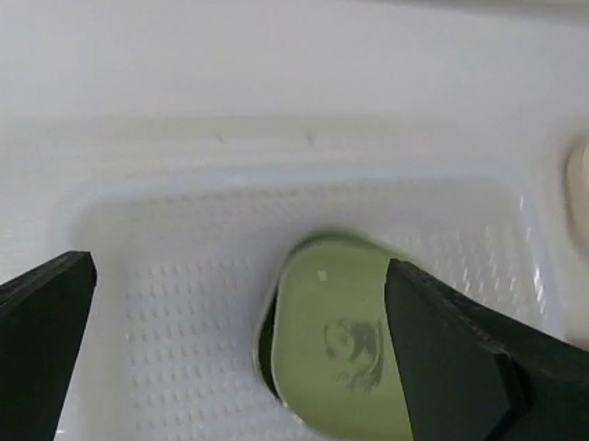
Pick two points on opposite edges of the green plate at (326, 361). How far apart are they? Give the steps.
Physical size ≈ 14.4 cm
Edge pixels: (324, 234), (336, 437)
Size in pixels = sqrt((336 - 324)^2 + (437 - 234)^2) = 203 px
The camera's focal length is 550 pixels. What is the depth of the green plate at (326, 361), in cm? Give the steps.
Distance = focal length * physical size / size in pixels = 550 * 14.4 / 203 = 39.0 cm
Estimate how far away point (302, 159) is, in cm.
46.8
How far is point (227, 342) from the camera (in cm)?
42.0
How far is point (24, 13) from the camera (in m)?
0.42
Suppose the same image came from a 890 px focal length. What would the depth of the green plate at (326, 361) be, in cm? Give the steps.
Distance = focal length * physical size / size in pixels = 890 * 14.4 / 203 = 63.1 cm
